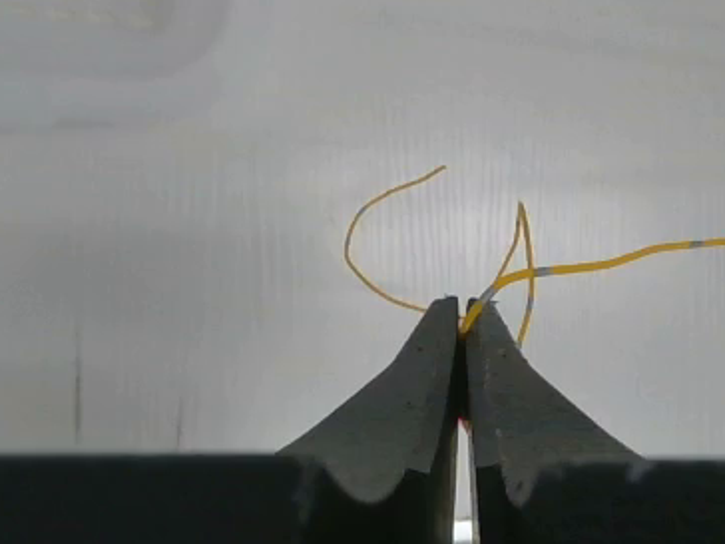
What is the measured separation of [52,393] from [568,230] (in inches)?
9.33

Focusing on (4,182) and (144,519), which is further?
(4,182)

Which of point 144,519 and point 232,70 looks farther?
point 232,70

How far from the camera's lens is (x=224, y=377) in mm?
351

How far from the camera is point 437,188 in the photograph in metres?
0.353

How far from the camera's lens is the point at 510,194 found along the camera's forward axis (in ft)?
1.172

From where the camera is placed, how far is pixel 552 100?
1.168ft

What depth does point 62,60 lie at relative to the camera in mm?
332

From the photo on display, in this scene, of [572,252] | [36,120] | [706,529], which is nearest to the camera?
[706,529]

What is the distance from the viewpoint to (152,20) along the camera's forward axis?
335 millimetres

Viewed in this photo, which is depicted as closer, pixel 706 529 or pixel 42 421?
pixel 706 529

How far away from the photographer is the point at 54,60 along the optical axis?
0.332 m

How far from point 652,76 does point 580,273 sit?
0.103 meters

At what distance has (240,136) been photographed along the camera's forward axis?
343 mm

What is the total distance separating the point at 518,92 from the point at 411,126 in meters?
0.054

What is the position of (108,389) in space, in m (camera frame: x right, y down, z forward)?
(-0.109, 0.050, 0.347)

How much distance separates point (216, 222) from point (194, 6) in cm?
9.2

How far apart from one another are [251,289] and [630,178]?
0.607ft

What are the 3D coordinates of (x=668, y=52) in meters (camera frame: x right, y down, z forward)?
(0.147, -0.106, 0.360)

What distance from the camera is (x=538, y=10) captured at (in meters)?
0.352

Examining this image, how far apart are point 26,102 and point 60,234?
0.183 ft

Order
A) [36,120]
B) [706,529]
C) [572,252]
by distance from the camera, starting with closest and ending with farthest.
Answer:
[706,529]
[36,120]
[572,252]

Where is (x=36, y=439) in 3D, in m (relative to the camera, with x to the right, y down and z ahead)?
(-0.137, 0.070, 0.346)
